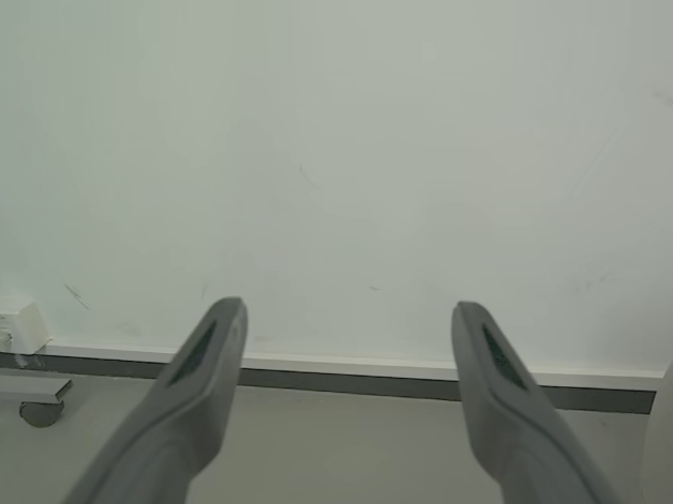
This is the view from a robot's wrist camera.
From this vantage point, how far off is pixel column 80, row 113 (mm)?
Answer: Around 761mm
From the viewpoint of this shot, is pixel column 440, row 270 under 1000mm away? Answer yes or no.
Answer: Yes
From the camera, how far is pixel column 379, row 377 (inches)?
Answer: Around 31.6in
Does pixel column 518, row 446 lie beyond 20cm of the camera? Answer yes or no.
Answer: No
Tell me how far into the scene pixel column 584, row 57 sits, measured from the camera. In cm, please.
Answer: Around 54.7cm
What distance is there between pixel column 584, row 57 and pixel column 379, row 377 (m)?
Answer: Around 0.513m
